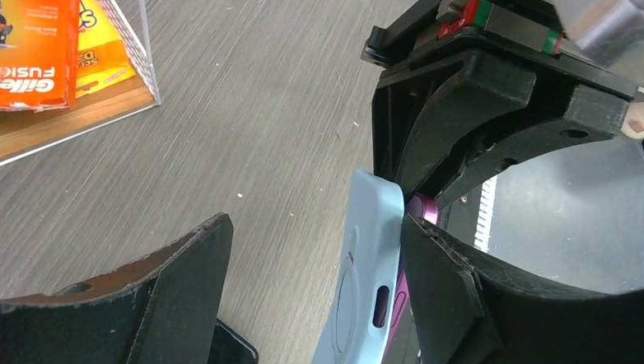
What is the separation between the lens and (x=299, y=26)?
51.1 centimetres

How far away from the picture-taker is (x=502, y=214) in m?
0.51

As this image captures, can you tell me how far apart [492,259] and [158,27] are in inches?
18.70

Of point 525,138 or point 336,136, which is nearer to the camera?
point 525,138

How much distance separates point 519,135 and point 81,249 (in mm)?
374

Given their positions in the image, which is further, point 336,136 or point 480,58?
point 336,136

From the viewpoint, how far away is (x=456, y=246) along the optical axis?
0.339 ft

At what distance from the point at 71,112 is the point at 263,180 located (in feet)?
0.68

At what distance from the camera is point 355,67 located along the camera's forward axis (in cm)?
51.9

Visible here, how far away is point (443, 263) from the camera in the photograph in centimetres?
9.8

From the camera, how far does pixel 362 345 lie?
0.512ft

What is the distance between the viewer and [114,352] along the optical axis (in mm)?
65

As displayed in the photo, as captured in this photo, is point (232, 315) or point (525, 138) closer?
point (525, 138)

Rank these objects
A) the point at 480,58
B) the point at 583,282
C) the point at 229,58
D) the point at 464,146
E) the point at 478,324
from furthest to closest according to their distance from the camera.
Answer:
the point at 583,282 → the point at 229,58 → the point at 464,146 → the point at 480,58 → the point at 478,324

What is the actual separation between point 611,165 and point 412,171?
2.233 feet

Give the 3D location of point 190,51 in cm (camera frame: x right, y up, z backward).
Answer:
(-16.4, 16.3, -44.2)

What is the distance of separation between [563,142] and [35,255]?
0.41 meters

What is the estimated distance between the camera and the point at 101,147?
1.222ft

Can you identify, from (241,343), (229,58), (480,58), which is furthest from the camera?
(229,58)

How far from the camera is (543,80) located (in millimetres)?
109

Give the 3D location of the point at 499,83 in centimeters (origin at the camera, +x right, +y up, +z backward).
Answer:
(5.2, 2.9, -10.1)

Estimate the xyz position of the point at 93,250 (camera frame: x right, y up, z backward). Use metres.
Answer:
(-0.217, -0.065, -0.340)

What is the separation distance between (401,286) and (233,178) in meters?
0.29
